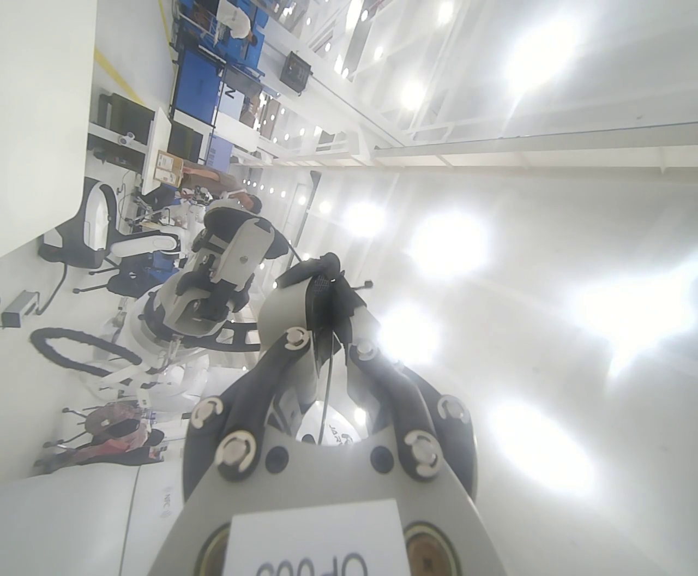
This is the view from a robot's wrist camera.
Query: Quick one: depth of the spot at [425, 257] (meters)?
Result: 4.09
Query: The spot at [436, 317] or the spot at [495, 457], which one's closer?
Result: spot at [495, 457]
Query: Estimate how far from the lens the spot at [284, 196] is. (Unit: meters)
Result: 7.34
